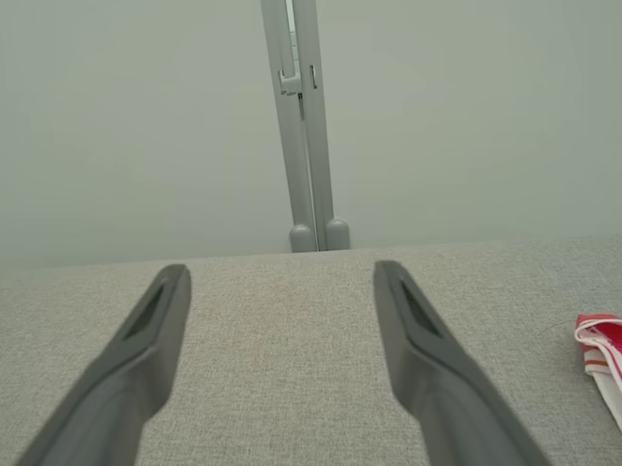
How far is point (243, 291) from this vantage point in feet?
1.362

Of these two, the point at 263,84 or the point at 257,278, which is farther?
the point at 263,84

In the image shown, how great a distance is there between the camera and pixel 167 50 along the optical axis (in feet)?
2.092

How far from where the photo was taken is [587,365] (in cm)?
29.2

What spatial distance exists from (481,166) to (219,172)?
0.386 meters

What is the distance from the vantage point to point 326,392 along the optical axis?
0.974 ft

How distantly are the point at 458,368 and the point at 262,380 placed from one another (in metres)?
0.247

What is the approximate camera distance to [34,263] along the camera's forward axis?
81.4cm

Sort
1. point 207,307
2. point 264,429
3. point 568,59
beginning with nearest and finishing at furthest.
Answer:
1. point 264,429
2. point 207,307
3. point 568,59

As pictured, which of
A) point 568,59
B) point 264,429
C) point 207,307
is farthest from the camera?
point 568,59

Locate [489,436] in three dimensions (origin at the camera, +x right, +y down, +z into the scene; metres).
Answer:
(0.026, 0.030, 0.070)

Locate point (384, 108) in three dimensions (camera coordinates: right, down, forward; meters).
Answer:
(0.100, -0.173, 0.660)

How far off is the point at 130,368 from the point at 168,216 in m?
0.722

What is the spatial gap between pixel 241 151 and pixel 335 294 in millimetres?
383

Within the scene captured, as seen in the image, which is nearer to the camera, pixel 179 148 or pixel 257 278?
pixel 257 278

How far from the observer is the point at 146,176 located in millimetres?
732

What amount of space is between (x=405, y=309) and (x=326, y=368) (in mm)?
233

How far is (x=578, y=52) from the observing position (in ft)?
1.952

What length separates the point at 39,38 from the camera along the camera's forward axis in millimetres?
630

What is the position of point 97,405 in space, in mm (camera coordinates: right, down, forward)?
(-34, 27, 69)

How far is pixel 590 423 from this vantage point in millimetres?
269

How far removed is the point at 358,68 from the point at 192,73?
9.23 inches

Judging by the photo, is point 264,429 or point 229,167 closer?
point 264,429
